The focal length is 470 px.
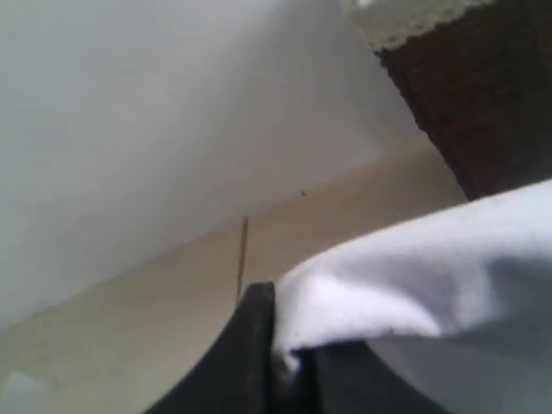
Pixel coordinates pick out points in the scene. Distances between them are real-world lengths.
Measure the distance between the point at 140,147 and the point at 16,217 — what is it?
11.78 inches

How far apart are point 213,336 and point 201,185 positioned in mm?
261

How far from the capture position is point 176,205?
87.2 cm

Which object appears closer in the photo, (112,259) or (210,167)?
(210,167)

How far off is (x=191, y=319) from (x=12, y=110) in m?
0.432

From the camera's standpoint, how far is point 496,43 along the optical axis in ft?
1.283

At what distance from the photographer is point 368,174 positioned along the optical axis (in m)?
0.794

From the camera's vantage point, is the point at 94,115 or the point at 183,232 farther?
the point at 183,232

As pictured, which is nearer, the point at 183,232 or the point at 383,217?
the point at 383,217

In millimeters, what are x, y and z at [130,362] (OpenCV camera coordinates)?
(-245, 262, 807)

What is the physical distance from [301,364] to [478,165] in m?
0.455

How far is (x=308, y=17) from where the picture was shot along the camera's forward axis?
0.636 metres

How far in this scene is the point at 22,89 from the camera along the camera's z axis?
0.705 m

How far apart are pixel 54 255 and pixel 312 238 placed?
54.1 centimetres

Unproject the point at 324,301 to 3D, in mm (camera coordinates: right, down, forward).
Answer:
(10, 20, 101)

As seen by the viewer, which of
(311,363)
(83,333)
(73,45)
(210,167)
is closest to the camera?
(311,363)

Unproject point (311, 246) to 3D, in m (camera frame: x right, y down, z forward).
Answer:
(0.057, 0.063, 0.750)

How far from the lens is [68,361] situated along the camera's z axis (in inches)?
35.83

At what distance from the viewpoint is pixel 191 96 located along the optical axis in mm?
716

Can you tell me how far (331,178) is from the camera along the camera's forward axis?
0.831 meters

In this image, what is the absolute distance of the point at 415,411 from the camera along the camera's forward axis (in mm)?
65

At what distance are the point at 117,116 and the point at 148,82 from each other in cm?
8.3

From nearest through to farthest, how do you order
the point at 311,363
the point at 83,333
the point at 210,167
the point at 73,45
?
the point at 311,363 → the point at 73,45 → the point at 210,167 → the point at 83,333
